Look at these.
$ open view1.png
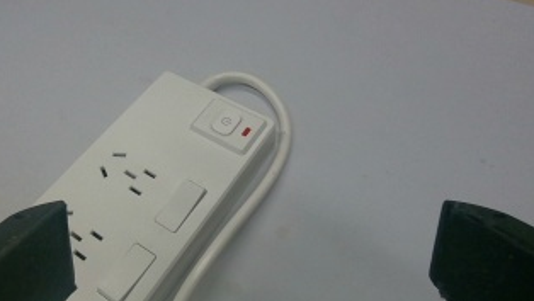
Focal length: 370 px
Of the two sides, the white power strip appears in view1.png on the left.
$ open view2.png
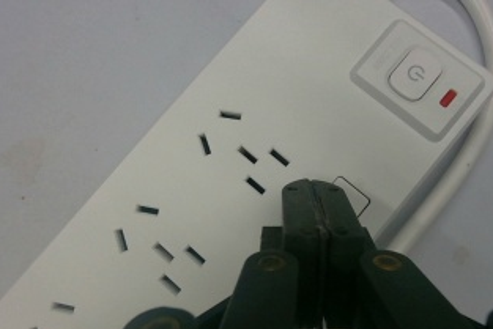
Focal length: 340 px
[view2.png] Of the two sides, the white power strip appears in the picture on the right.
